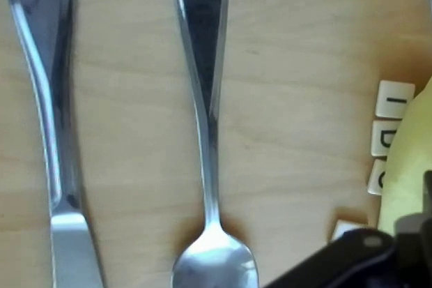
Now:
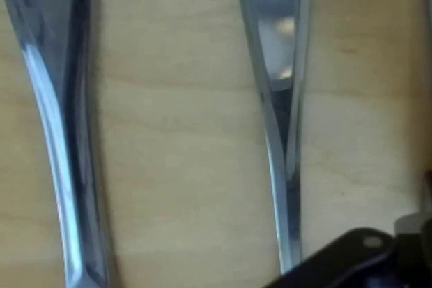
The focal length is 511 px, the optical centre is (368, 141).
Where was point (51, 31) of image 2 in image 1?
[44, 32]
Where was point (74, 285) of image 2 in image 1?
[54, 207]
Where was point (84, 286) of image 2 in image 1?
[61, 208]
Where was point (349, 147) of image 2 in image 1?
[252, 116]
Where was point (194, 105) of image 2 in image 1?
[143, 85]
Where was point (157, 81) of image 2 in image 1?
[117, 68]
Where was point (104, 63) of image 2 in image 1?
[79, 54]
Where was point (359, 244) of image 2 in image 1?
on the gripper
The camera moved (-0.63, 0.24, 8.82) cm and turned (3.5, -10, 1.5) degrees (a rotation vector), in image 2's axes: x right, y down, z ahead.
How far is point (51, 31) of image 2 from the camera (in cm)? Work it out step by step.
In image 1: (44, 32)
Lens distortion: small
With the camera's turn undone = (44, 32) rotated by (-3.5, 10, -1.5) degrees = (158, 79)
Parallax in x = 158 - 51 = 107 px
Pixels from centre = 158 - 368 = -210 px
Depth = (focal length × move right - pixels from centre × move ahead) / parallax = (511 × (-0.63) - (-210) × 8.82) / 107 = (-321.93 - (-1852.2)) / 107 = 1530.27 / 107 = 14.3 cm
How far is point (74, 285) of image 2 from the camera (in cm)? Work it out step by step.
In image 1: (54, 207)
Lens distortion: small
With the camera's turn undone = (54, 207) rotated by (-3.5, 10, -1.5) degrees = (166, 239)
Parallax in x = 166 - 74 = 92 px
Pixels from centre = 166 - 368 = -202 px
Depth = (focal length × move right - pixels from centre × move ahead) / parallax = (511 × (-0.63) - (-202) × 8.82) / 92 = (-321.93 - (-1781.64)) / 92 = 1459.71 / 92 = 15.9 cm
